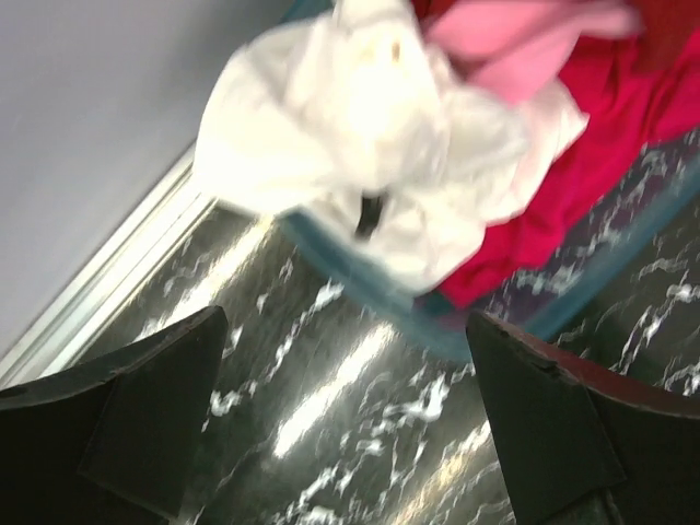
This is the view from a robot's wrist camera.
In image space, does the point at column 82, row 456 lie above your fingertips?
no
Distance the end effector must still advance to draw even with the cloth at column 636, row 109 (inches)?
7.1
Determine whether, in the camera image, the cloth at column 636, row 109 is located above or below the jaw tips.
above
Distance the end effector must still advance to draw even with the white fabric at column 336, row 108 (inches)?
4.3
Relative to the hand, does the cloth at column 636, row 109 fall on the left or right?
right
